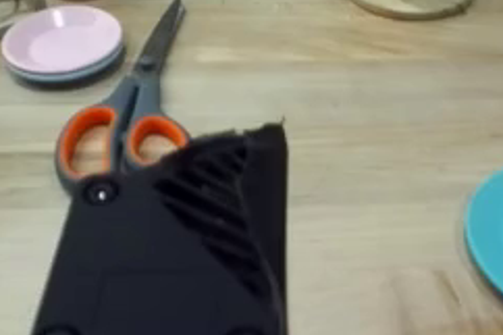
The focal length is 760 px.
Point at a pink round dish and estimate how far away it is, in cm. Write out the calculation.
Location: (65, 38)
Edge pixels: (3, 40), (121, 40)
Apparent span = 121 - 3 = 118 px
Physical span: about 7.9 cm
Distance from the camera = focal length * physical span / apparent span = 760 * 7.9 / 118 = 50.9 cm
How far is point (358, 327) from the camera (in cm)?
34.7
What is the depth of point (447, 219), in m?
0.401
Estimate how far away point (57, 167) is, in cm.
41.8
